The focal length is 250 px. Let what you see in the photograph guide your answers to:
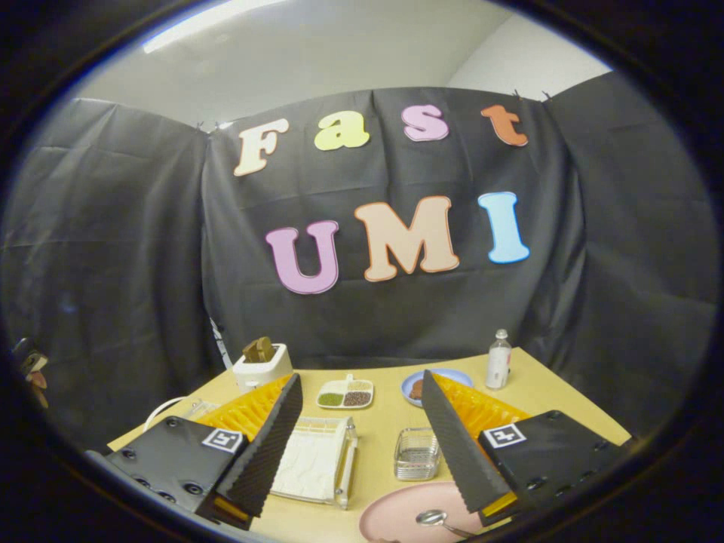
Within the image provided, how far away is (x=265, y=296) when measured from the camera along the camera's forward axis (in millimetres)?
1004

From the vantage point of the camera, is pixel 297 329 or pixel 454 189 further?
pixel 297 329

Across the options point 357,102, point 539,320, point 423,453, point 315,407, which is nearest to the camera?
point 423,453

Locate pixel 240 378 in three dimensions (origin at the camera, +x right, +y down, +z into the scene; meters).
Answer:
(-0.315, 0.315, 0.526)

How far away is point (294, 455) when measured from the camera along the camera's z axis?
1.189 feet

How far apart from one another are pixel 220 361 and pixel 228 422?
121.6 centimetres

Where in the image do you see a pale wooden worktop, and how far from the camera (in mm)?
[540, 393], 450 mm

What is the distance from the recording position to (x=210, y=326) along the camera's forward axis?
1011mm

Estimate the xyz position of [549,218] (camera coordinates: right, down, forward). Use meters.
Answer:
(0.760, -0.259, 0.769)

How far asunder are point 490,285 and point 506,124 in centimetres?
89.5

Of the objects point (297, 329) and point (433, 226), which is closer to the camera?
point (433, 226)

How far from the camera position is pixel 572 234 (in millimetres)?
748

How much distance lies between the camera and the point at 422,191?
898 mm

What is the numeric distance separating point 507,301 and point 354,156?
0.910 m

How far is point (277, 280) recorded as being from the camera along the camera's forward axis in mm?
992

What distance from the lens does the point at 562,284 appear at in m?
0.779

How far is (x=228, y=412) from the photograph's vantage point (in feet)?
0.277

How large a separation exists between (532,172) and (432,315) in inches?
33.48
